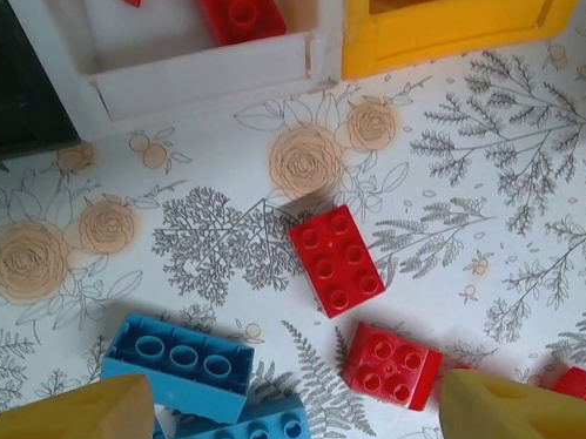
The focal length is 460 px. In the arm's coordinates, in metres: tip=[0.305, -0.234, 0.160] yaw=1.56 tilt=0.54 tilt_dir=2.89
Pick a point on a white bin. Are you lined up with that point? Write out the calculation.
White bin: pixel (202, 72)
Going straight down, the gripper lands at: (256, 312)
Error right in the picture ≈ -0.024 m
Error up in the picture ≈ 0.108 m
Picture right, in the arm's axes = (cos(yaw), sin(yaw)) = (cos(1.56), sin(1.56)) = (0.011, 1.000)
Picture up, in the arm's axes = (-sin(yaw), cos(yaw)) = (-1.000, 0.011)
Move = error right × picture right + error up × picture up = -0.024 × (0.011, 1.000) + 0.108 × (-1.000, 0.011) = (-0.108, -0.023) m
Goal = tip + move = (0.305, -0.234) + (-0.108, -0.023) = (0.197, -0.257) m
Length of the move = √((-0.108)² + (-0.023)²) = 0.110 m
Lined up (within 0.02 m)? 0.110 ≥ 0.02, so no
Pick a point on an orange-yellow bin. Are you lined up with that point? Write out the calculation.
Orange-yellow bin: pixel (449, 31)
Going straight down, the gripper lands at: (256, 312)
Error right in the picture ≈ 0.089 m
Error up in the picture ≈ 0.132 m
Picture right, in the arm's axes = (cos(yaw), sin(yaw)) = (cos(1.56), sin(1.56)) = (0.011, 1.000)
Picture up, in the arm's axes = (-sin(yaw), cos(yaw)) = (-1.000, 0.011)
Move = error right × picture right + error up × picture up = 0.089 × (0.011, 1.000) + 0.132 × (-1.000, 0.011) = (-0.131, 0.090) m
Goal = tip + move = (0.305, -0.234) + (-0.131, 0.090) = (0.174, -0.144) m
Length of the move = √((-0.131)² + 0.090²) = 0.159 m
Lined up (within 0.02 m)? 0.159 ≥ 0.02, so no
